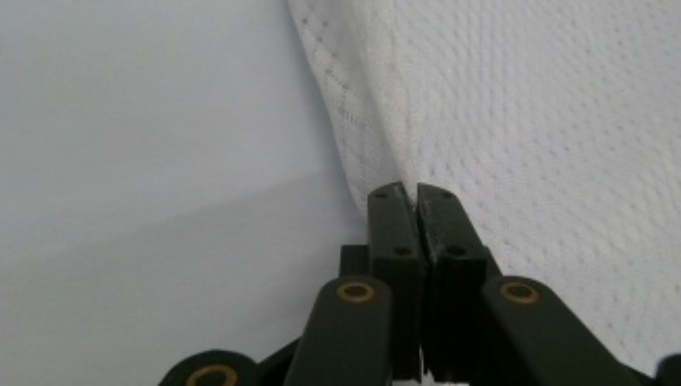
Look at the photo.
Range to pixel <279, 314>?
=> Somewhere near 5.4 inches.
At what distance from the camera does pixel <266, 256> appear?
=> Approximately 5.6 inches.
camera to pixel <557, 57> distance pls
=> 7.9 inches or so.
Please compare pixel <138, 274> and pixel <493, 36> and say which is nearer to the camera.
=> Pretty sure it's pixel <138, 274>.
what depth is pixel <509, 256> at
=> Close to 6.6 inches.
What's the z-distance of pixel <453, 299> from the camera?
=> Its depth is about 3.3 inches.
